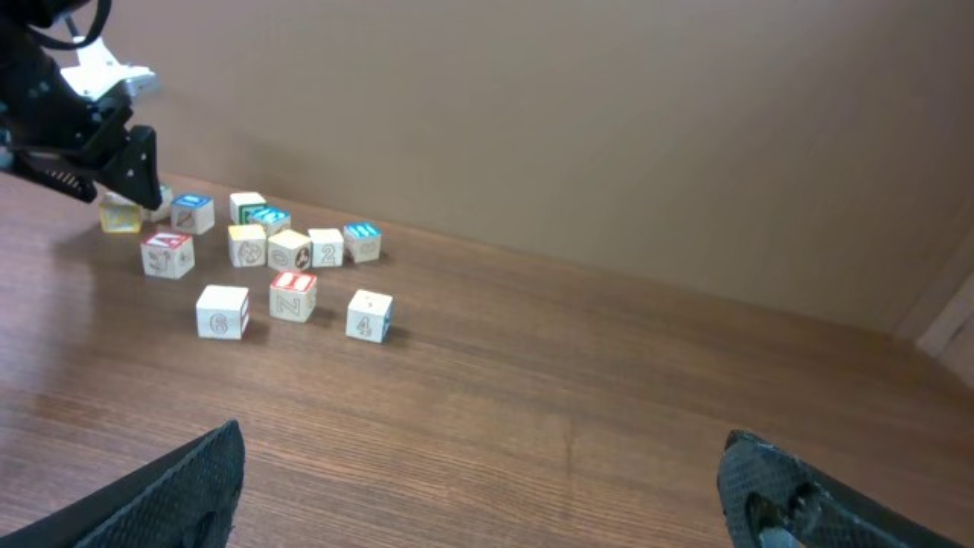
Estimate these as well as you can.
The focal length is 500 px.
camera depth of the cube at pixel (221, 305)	14 inches.
